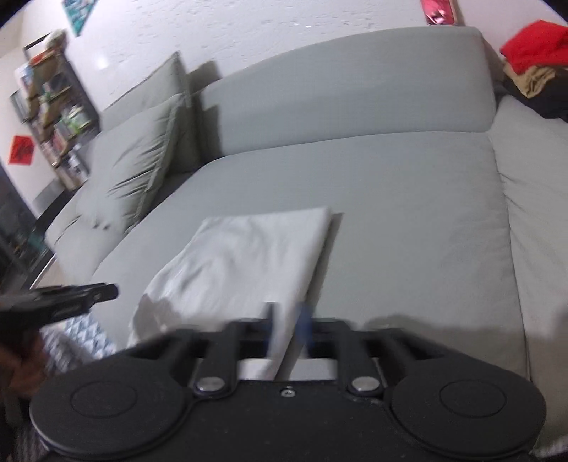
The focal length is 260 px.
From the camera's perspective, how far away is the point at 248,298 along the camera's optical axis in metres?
0.285

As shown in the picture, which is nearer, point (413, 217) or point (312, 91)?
point (413, 217)

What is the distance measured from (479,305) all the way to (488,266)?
0.052m

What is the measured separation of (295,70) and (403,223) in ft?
1.653

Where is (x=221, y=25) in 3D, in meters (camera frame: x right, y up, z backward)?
(-0.224, 0.728, -0.635)

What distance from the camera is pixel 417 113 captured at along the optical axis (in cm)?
46.0

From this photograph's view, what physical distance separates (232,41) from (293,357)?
3.004ft

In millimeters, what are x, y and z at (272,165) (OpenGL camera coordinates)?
(-34, 169, -562)

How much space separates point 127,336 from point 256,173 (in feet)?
1.359

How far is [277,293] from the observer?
0.902 feet

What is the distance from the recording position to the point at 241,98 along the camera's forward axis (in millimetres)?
686

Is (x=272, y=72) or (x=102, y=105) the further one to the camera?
(x=102, y=105)

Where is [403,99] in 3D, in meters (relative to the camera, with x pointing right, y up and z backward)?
(0.244, 0.304, -0.462)

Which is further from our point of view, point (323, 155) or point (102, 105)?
point (102, 105)

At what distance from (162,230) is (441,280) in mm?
534

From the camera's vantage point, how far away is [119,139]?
0.771m

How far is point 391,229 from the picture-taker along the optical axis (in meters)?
0.294

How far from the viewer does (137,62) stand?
0.870 m

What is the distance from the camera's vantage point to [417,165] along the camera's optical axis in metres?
0.378

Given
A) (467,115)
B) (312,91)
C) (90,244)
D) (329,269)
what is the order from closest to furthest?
1. (329,269)
2. (467,115)
3. (312,91)
4. (90,244)

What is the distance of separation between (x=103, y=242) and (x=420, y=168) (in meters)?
0.849

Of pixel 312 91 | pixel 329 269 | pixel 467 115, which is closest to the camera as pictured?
pixel 329 269

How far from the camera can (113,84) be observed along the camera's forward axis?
103.1 cm
